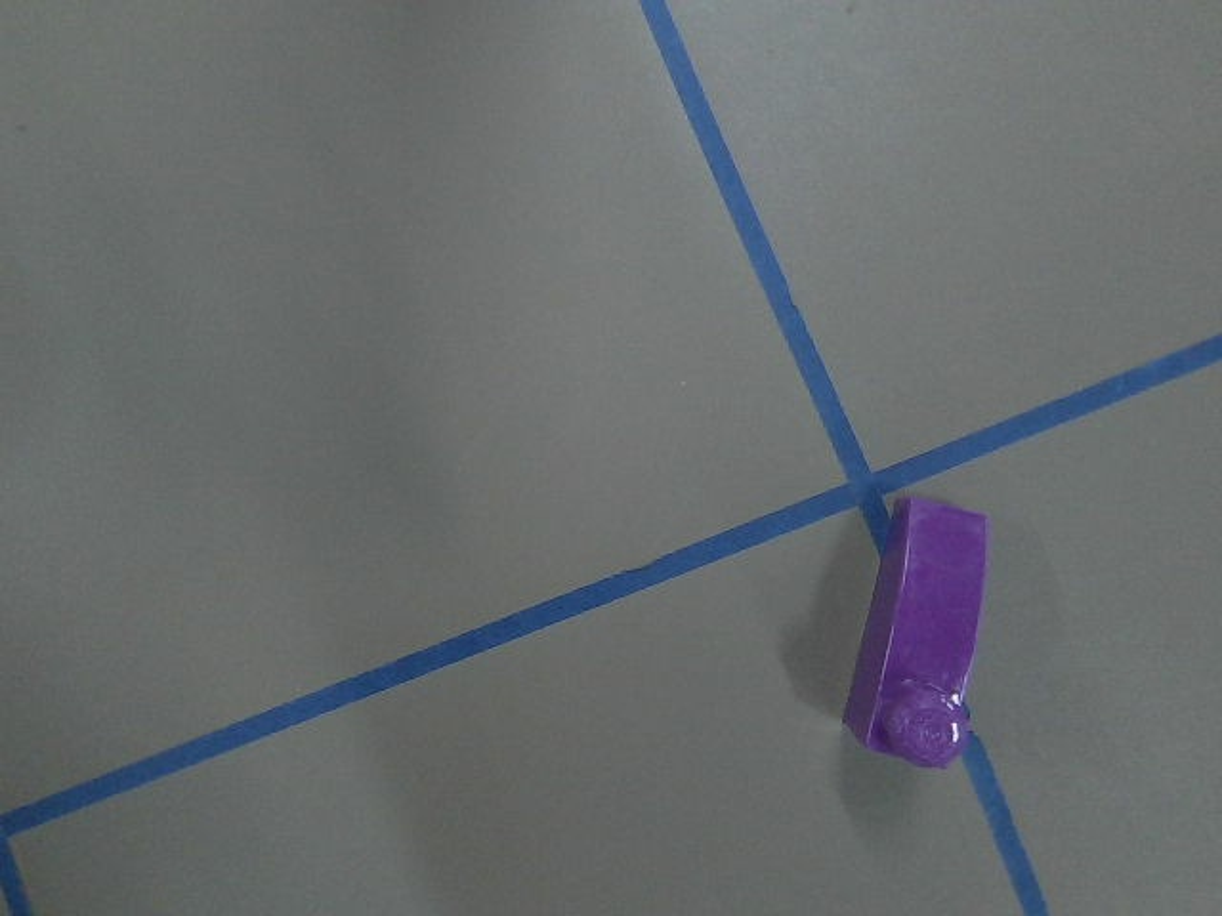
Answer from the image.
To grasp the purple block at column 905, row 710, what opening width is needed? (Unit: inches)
Maybe 1.6in.

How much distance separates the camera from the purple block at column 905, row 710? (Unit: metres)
Roughly 0.309m.

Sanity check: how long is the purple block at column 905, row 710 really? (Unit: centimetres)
Around 9.4cm, longest side.

